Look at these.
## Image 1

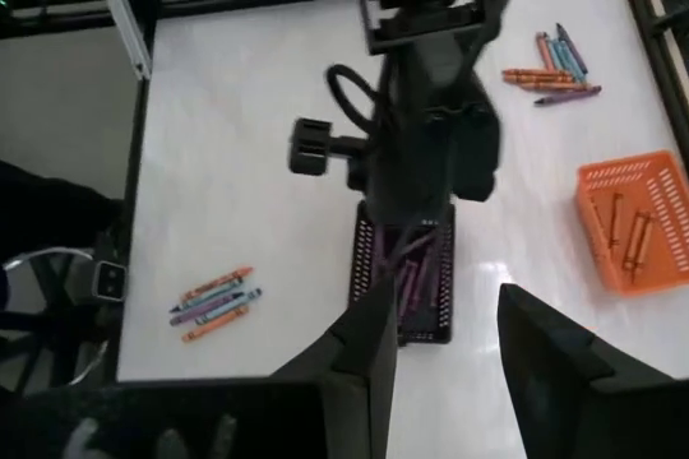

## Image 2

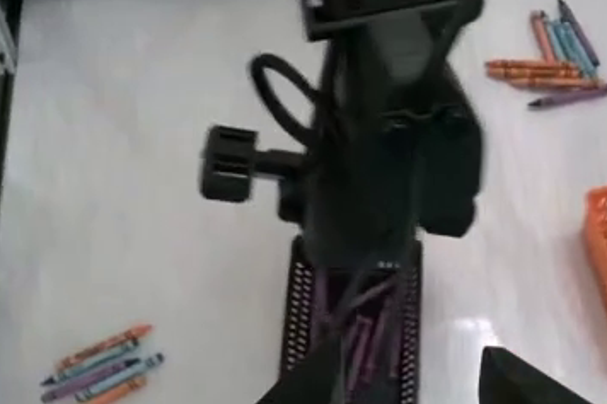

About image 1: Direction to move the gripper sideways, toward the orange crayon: left.
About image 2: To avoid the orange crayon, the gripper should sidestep right.
